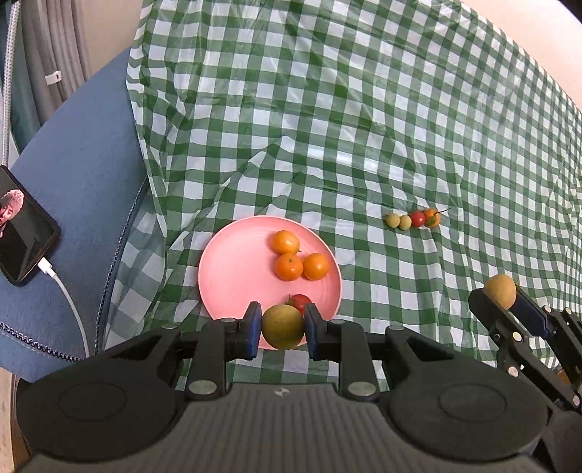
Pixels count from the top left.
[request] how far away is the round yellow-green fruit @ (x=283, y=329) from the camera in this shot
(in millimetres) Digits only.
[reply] 123
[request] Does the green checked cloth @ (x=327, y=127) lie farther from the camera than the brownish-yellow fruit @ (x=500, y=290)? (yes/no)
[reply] Yes
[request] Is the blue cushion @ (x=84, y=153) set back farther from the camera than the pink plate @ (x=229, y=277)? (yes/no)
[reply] No
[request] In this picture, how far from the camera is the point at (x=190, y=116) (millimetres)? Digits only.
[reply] 456
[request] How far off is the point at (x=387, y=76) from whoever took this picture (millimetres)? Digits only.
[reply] 484
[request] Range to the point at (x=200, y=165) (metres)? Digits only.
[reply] 0.449
